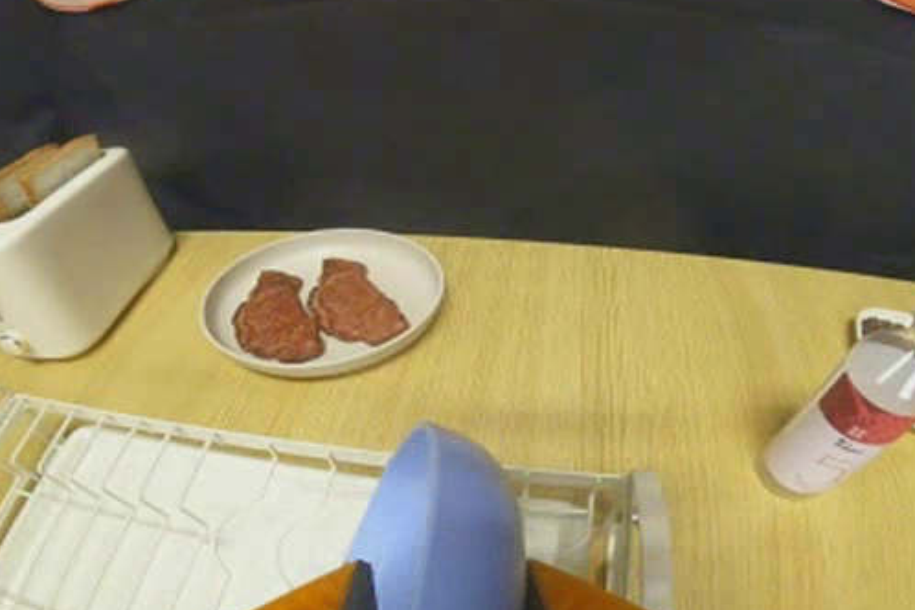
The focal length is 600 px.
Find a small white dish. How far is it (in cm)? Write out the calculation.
Pixel: (406, 272)
Endpoints: (203, 318), (443, 288)
Size in the image = √((443 - 203)² + (318 - 288)²) = 242 px
True size ≈ 19.5 cm
Distance = focal length × true size / size in the image = 600 × 19.5 / 242 = 48.3 cm
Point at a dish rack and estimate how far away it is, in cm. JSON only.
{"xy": [122, 526], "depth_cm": 33.6}
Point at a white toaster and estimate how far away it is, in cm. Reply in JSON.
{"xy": [48, 269], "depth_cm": 38.7}
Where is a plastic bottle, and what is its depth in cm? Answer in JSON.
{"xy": [890, 383], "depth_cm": 23.1}
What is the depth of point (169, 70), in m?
0.511
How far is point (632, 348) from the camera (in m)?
0.431
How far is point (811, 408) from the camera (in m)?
0.287
